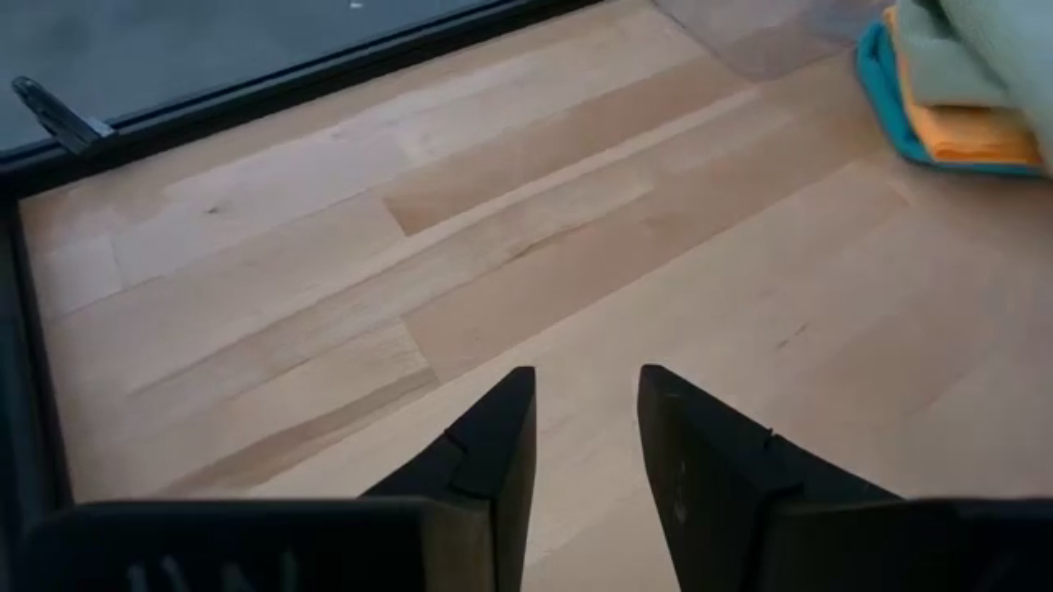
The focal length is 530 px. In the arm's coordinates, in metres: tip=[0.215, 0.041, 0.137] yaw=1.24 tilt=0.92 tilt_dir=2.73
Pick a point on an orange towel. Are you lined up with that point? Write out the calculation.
Orange towel: pixel (966, 134)
Where the gripper would land if lowered straight down: (519, 527)
Offset right in the image ≈ 0.276 m
Offset up in the image ≈ 0.227 m
Image right, in the arm's axes = (cos(yaw), sin(yaw)) = (cos(1.24), sin(1.24)) = (0.325, 0.946)
Image up, in the arm's axes = (-sin(yaw), cos(yaw)) = (-0.946, 0.325)
Move = offset right × image right + offset up × image up = 0.276 × (0.325, 0.946) + 0.227 × (-0.946, 0.325) = (-0.125, 0.335) m
Goal = tip + move = (0.215, 0.041) + (-0.125, 0.335) = (0.090, 0.376) m
Length of the move = √((-0.125)² + 0.335²) = 0.358 m
Lined up (within 0.02 m)? 0.358 ≥ 0.02, so no
